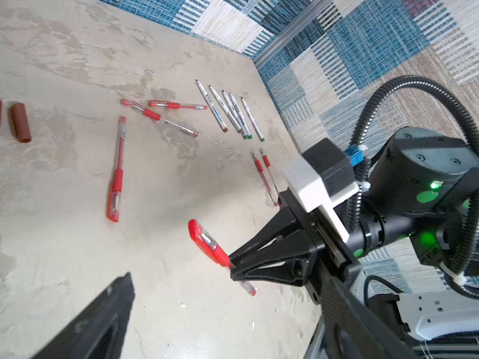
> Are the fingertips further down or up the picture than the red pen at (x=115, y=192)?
down
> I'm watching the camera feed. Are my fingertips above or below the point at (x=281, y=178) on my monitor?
below
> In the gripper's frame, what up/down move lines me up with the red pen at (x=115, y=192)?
82 mm down
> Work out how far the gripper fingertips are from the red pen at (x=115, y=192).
about 248 mm
